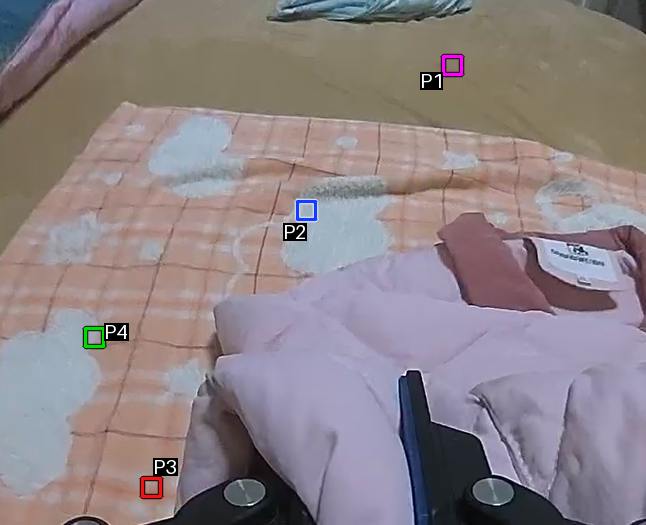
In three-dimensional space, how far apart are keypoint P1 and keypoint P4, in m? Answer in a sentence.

I get 0.677 m.

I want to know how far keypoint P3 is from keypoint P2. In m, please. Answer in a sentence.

It comes to 0.277 m.

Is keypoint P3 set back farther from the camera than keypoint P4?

nope

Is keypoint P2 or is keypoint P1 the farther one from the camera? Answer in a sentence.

Keypoint P1, it's more distant.

